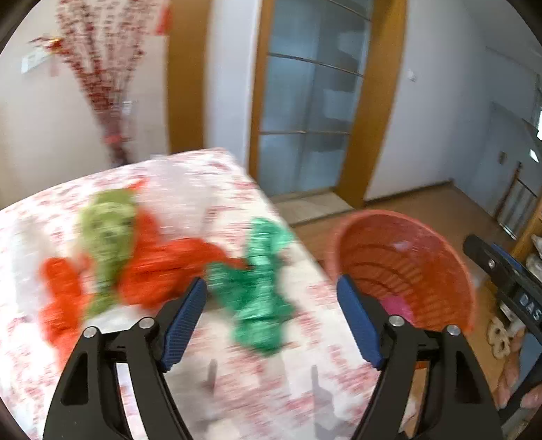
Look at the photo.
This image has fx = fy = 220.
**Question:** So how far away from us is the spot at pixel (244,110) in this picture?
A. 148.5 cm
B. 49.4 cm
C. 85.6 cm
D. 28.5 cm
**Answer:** C

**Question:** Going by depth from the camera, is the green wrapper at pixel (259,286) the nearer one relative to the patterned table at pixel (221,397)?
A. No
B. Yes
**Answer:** A

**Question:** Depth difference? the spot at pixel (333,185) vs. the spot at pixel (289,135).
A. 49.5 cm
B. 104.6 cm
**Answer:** A

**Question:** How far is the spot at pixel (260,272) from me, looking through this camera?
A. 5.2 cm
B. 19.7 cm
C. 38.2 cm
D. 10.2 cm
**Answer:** B

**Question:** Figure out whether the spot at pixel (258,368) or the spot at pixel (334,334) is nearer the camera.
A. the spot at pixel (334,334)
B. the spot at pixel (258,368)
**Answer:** B

